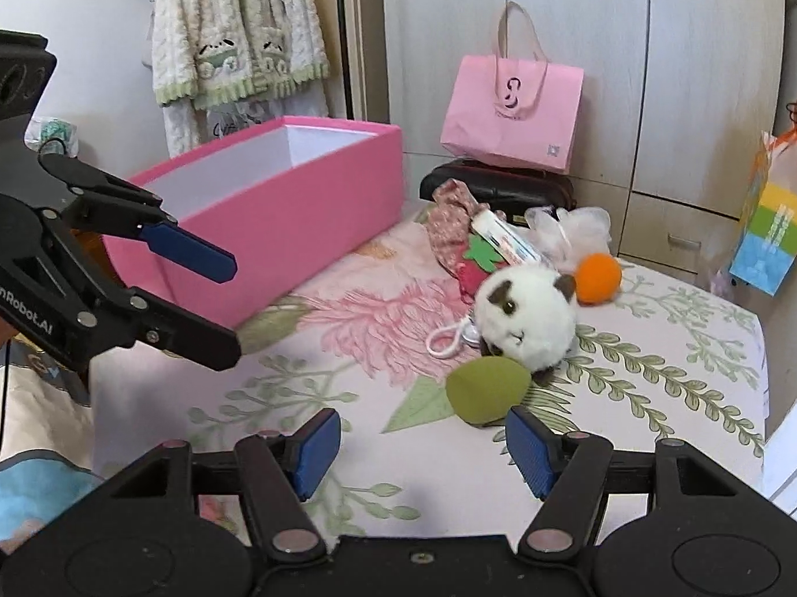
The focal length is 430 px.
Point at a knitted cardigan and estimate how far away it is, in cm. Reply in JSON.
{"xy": [236, 18], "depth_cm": 92.5}
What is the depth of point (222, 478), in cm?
8.7
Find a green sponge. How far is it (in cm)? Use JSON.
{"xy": [486, 385], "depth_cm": 25.2}
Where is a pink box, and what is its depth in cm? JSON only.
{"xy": [291, 192], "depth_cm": 34.4}
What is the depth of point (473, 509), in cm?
22.2
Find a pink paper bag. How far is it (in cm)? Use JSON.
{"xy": [512, 114], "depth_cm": 90.7}
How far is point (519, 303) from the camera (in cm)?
26.3
